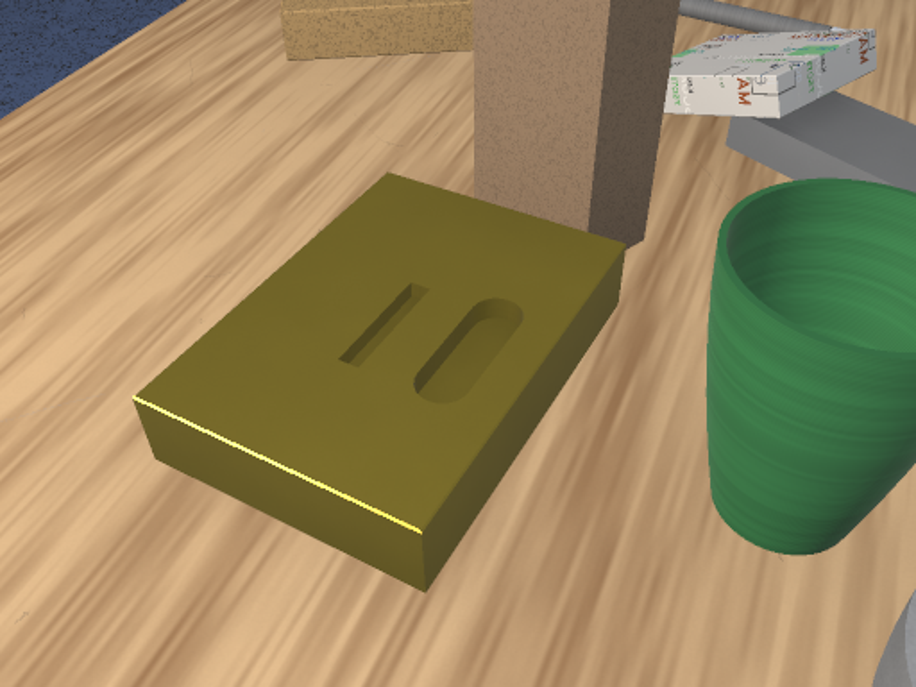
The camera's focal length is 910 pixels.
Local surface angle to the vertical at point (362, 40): 0 deg
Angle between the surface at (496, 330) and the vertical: 90 deg
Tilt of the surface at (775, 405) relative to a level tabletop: 83 deg
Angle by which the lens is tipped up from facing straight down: 47 deg
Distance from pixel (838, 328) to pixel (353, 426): 12 centimetres
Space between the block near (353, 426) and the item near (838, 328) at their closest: 4 centimetres
